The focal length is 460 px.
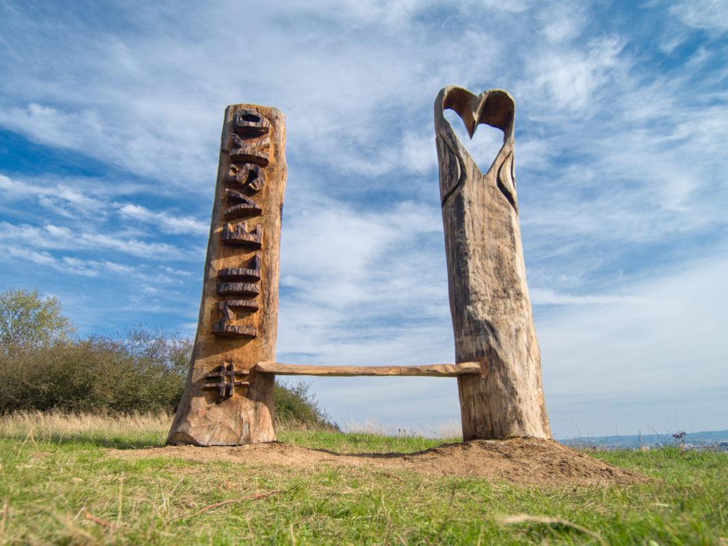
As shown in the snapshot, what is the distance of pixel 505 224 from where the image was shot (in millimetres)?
5513

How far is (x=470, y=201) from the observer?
5560 millimetres

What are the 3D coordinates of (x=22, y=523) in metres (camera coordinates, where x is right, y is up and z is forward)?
(-1.12, -0.82, 1.48)

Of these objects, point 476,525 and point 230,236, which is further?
point 230,236

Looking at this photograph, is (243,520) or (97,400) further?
(97,400)

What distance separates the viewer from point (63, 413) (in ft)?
39.7

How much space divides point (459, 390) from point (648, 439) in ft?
14.5

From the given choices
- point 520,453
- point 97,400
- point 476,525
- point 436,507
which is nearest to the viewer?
point 476,525

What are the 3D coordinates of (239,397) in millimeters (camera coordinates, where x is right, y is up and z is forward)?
(-1354, -1357, 4972)

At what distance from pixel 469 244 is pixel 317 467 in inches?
117

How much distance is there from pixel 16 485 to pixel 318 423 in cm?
1338

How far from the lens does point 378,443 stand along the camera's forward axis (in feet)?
25.6

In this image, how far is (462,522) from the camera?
2068 mm

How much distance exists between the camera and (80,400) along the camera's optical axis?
1254cm

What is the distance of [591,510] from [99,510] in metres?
2.08

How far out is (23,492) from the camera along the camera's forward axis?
72.9 inches

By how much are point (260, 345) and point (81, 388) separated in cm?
1037

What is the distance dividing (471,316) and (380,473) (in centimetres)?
220

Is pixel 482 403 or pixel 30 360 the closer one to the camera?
pixel 482 403

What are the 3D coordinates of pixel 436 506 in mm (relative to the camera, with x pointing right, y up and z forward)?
(376, -1215, 2391)

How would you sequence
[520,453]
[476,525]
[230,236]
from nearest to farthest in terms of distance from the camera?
[476,525] → [520,453] → [230,236]

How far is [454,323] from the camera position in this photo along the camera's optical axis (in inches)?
211

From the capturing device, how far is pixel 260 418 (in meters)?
5.00
